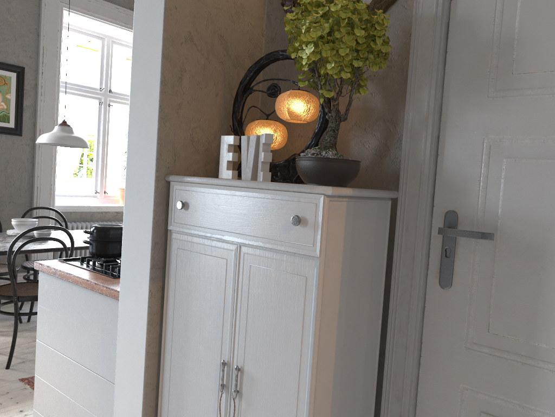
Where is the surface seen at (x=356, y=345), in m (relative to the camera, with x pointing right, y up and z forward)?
(0.16, -0.39, 1.36)

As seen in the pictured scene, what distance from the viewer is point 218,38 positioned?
1704 mm

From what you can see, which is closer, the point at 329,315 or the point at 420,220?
the point at 329,315

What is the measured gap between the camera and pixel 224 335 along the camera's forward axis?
142 cm

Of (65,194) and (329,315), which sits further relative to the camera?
(65,194)

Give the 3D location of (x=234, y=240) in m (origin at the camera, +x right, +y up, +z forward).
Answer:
(-0.18, -0.09, 1.38)

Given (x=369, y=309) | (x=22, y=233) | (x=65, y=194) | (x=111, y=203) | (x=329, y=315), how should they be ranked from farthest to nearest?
1. (x=111, y=203)
2. (x=65, y=194)
3. (x=22, y=233)
4. (x=369, y=309)
5. (x=329, y=315)

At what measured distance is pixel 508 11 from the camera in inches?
51.2

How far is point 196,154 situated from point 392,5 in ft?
2.67

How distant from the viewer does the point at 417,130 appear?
1.42m

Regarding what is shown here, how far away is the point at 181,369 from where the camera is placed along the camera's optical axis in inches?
60.6

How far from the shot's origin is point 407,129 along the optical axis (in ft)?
4.72

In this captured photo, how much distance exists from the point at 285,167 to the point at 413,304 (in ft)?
1.90

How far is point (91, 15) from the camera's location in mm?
4731

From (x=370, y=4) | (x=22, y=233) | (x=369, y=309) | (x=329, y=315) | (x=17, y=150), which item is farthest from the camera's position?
(x=17, y=150)

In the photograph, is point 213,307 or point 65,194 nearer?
point 213,307

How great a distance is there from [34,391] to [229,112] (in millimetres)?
1595

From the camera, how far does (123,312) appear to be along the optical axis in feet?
5.47

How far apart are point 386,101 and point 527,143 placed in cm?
46

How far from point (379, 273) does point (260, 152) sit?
0.50 metres

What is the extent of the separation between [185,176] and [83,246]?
2.36 meters

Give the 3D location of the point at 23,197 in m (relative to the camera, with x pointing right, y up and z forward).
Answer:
(-2.52, 0.10, 4.41)

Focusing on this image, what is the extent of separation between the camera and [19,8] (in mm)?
4249
